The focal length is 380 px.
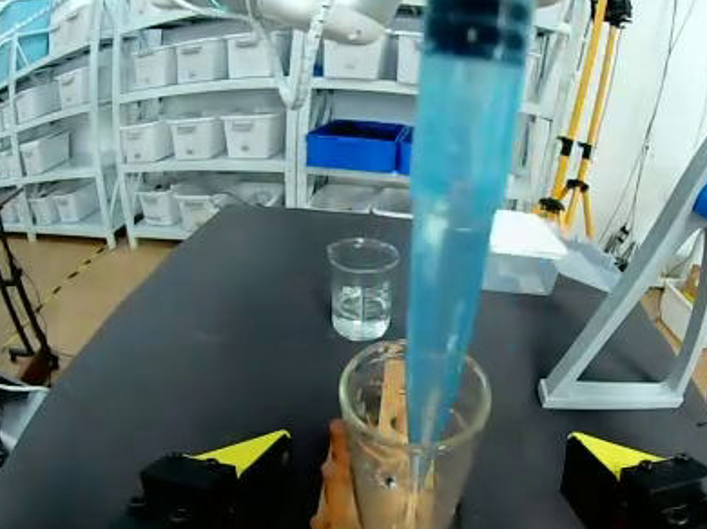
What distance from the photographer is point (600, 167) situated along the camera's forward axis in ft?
6.462

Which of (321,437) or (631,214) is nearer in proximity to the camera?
(321,437)

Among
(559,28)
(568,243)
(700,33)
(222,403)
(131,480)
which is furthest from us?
(700,33)

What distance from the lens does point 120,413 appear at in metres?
0.273

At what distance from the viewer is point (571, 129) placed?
1.344 metres

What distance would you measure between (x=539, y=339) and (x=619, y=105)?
2222 millimetres

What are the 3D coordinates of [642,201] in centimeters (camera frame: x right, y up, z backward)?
(189.6, 48.2, -200.8)

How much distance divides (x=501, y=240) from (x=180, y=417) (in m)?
0.397

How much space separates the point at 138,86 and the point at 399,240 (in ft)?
6.783

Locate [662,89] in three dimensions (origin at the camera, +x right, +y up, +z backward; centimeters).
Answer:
(181.6, 118.3, -161.5)

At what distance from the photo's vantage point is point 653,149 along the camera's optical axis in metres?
1.832

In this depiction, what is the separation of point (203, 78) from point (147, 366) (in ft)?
6.116

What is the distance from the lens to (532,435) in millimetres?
262

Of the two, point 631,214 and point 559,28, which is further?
point 631,214

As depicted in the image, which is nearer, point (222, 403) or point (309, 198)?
point (222, 403)

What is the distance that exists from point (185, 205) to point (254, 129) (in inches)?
23.53

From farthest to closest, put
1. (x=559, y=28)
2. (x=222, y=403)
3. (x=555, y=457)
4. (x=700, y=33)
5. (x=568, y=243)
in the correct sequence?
1. (x=700, y=33)
2. (x=559, y=28)
3. (x=568, y=243)
4. (x=222, y=403)
5. (x=555, y=457)

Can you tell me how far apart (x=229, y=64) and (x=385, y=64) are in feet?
2.539

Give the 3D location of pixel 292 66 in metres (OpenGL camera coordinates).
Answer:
(-0.320, 0.921, -1.607)

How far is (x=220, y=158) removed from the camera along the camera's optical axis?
1.897m

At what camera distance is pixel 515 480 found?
0.226 metres

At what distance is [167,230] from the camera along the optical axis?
7.013 feet

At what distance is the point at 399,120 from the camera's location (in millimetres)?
2124
